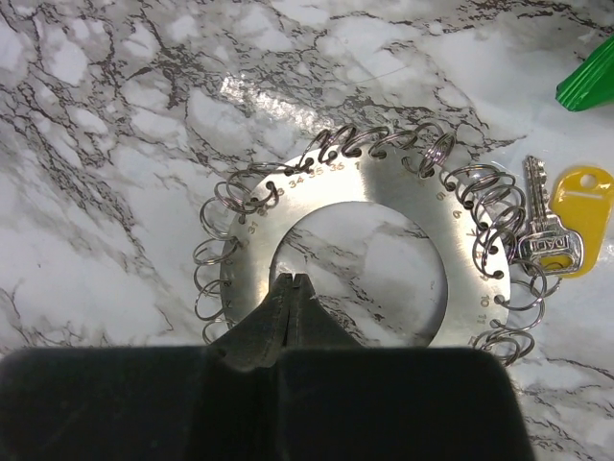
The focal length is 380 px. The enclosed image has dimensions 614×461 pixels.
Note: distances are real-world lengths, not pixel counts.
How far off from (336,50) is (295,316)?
12.9cm

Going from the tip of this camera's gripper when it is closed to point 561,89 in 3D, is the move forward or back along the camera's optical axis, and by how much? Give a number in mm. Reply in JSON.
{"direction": "back", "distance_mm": 28}

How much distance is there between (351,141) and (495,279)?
92 millimetres

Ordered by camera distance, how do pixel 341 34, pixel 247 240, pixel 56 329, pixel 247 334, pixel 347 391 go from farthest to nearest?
pixel 56 329
pixel 247 240
pixel 341 34
pixel 247 334
pixel 347 391

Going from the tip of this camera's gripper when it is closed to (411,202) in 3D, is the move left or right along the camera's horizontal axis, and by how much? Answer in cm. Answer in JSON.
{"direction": "right", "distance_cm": 5.3}

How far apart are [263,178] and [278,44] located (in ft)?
0.206

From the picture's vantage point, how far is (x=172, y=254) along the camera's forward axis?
20.6 centimetres

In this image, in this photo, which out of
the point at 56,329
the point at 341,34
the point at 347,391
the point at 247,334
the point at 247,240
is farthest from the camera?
the point at 56,329

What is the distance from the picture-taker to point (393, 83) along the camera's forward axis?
0.554ft

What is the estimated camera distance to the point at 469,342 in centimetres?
18.0

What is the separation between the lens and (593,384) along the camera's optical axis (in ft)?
0.573

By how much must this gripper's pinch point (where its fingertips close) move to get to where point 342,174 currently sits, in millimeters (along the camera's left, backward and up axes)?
(-21, -30, 47)

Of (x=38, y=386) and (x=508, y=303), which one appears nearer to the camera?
(x=38, y=386)

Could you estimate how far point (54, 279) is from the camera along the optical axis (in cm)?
22.5

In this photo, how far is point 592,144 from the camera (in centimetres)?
15.8

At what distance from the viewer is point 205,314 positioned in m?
0.208

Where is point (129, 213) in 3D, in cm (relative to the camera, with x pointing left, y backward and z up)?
(10.0, -20.7, 1.0)

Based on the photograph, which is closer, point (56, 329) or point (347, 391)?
point (347, 391)

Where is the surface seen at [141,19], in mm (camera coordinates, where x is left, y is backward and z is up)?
(84, -187, 107)

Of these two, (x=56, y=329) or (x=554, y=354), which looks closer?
(x=554, y=354)

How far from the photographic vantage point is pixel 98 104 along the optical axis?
19.9 centimetres

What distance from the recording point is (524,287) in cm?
17.3

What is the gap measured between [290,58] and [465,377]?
174 millimetres

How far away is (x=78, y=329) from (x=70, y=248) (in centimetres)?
5.1

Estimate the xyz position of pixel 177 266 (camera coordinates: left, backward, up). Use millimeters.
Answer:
(72, -206, -19)

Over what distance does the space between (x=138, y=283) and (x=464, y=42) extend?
0.205 m

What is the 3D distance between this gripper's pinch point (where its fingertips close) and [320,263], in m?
0.043
